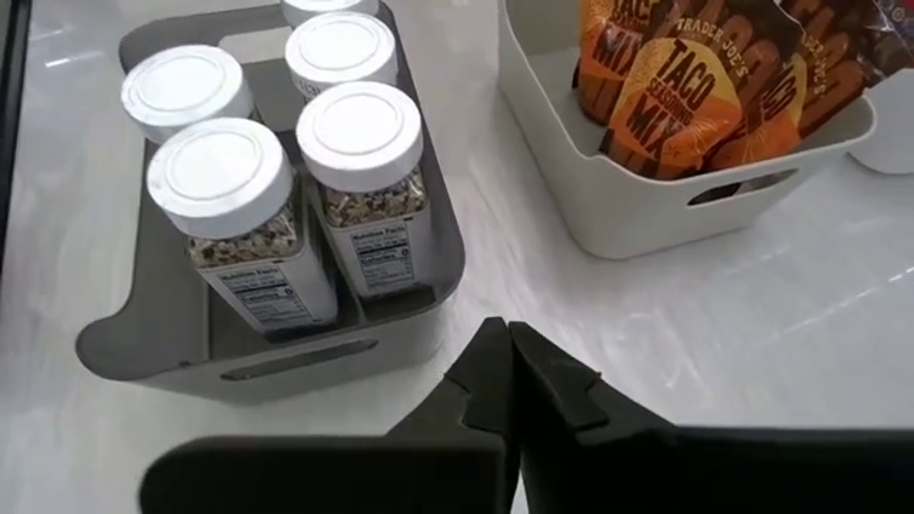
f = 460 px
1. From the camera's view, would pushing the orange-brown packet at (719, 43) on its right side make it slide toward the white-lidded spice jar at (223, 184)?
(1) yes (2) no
1
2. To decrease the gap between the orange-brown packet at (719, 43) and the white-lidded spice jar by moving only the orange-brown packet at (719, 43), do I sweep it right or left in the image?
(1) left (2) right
1
